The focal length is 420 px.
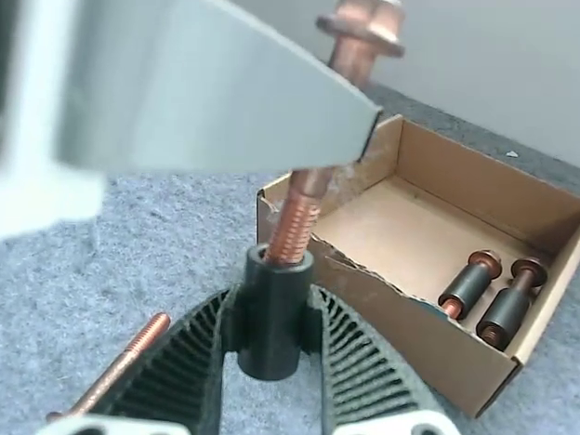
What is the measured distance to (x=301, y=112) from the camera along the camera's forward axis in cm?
6.8

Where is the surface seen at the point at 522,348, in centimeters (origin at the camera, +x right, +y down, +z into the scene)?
(9.6, 5.4, 17.1)

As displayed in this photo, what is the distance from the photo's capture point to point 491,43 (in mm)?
404

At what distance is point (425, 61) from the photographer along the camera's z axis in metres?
0.458

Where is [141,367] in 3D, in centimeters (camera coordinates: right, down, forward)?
(-3.0, 3.1, 8.7)

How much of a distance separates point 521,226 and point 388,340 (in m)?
0.151

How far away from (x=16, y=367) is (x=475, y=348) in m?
0.212

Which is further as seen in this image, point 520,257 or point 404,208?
point 404,208

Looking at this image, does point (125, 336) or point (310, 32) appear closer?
point (125, 336)

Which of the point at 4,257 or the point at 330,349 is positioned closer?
the point at 330,349

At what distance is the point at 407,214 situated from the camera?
31.4cm

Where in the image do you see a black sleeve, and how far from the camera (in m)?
(270,328), 0.110 m

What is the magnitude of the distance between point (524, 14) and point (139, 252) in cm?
38.5

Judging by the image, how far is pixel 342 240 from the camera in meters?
0.287

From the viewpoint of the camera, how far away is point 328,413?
0.079m

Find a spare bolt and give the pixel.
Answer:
(116, 374)

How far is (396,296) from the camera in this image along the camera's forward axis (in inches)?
7.60

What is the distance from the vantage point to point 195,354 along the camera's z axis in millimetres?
93

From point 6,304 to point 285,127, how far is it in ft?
0.762
